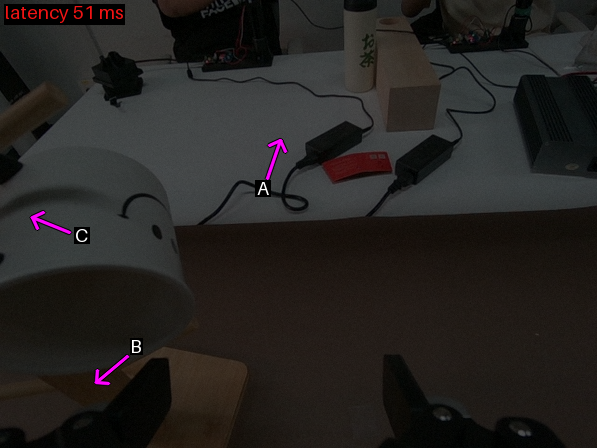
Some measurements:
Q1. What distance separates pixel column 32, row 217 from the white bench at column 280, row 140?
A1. ~0.599m

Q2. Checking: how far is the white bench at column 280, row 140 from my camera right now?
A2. ~0.724m

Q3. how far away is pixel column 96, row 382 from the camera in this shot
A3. ~0.254m

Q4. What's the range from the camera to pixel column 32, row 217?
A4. ~0.154m

